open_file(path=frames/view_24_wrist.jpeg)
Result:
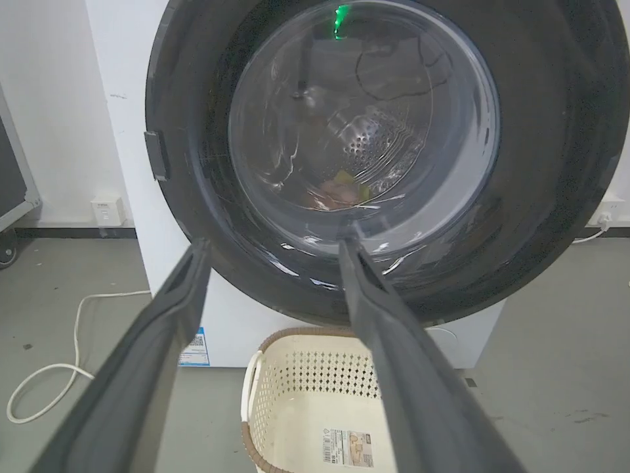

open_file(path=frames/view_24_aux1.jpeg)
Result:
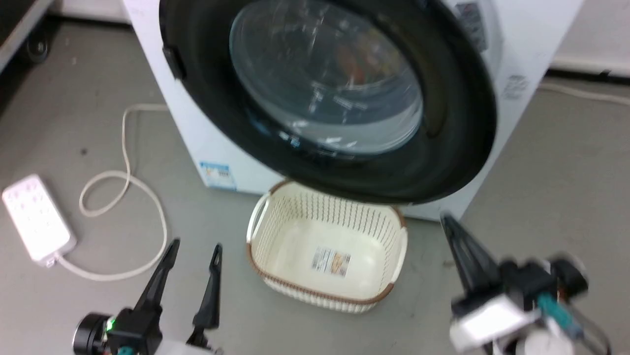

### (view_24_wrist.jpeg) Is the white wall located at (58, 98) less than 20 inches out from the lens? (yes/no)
No.

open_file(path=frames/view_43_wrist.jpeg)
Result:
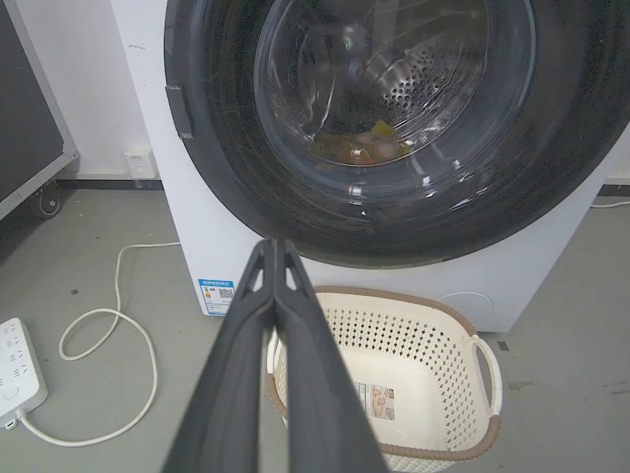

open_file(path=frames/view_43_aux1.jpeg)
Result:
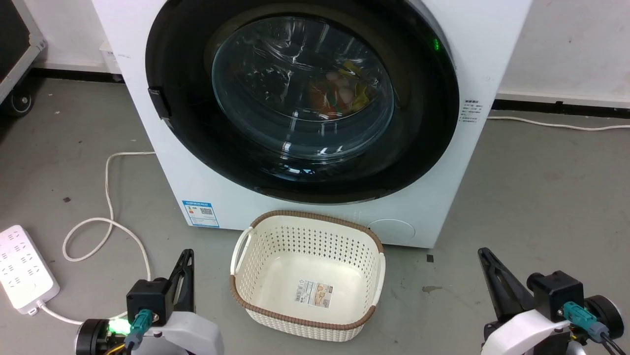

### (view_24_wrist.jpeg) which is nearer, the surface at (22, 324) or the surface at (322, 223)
surface at (322, 223)

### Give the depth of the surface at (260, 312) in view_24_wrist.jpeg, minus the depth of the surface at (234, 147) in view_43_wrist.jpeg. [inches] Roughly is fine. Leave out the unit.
7

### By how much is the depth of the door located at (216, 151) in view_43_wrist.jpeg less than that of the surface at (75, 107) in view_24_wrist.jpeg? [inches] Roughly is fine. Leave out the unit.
18

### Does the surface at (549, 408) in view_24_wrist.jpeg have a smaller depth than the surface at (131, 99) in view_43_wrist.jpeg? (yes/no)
Yes.

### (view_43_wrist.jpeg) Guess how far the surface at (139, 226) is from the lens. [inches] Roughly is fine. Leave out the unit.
37

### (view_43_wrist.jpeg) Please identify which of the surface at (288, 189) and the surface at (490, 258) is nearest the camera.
surface at (288, 189)

